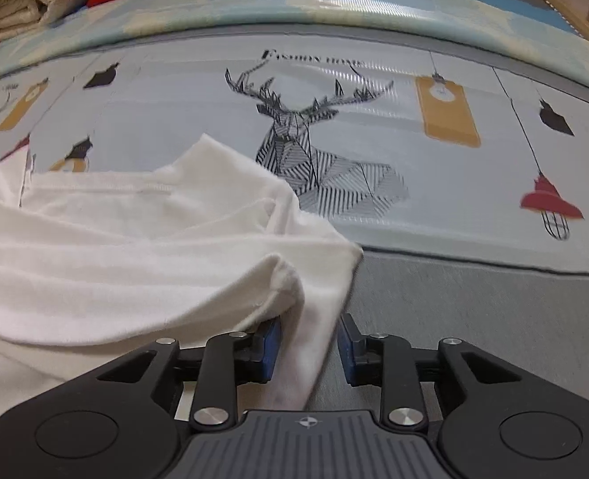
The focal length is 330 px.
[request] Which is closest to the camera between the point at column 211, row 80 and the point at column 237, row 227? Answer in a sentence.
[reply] Pretty sure it's the point at column 237, row 227.
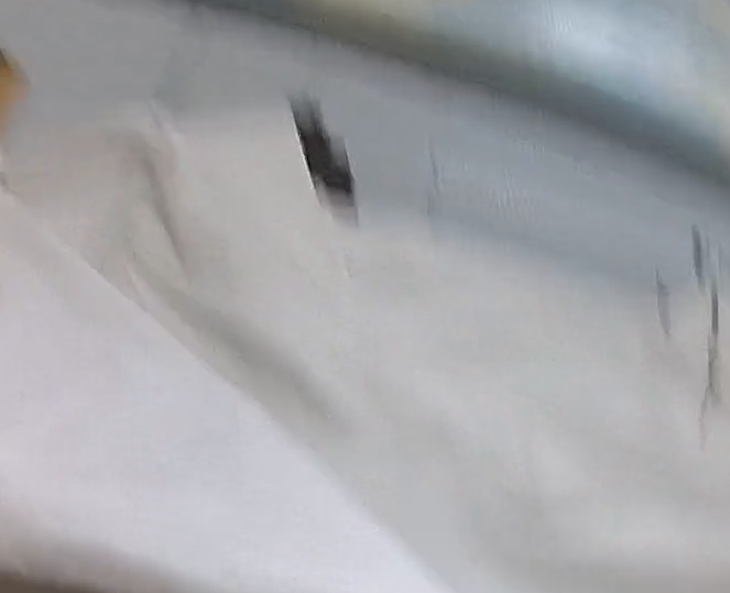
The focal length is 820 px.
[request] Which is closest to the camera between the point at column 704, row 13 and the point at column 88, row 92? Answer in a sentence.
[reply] Pretty sure it's the point at column 88, row 92.
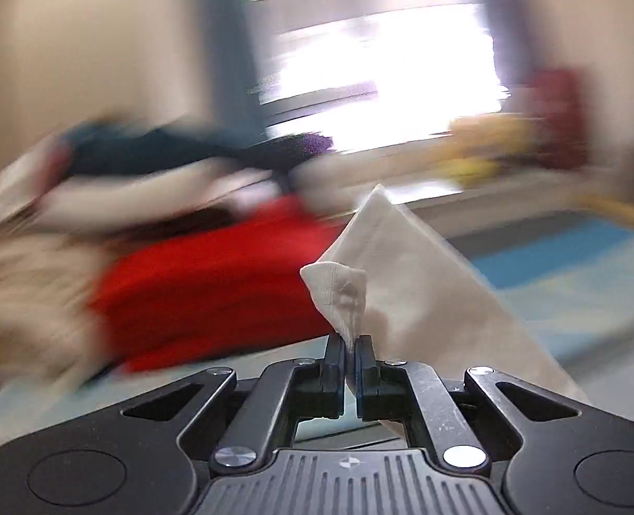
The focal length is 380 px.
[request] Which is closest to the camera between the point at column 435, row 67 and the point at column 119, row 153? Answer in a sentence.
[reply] Pretty sure it's the point at column 119, row 153.
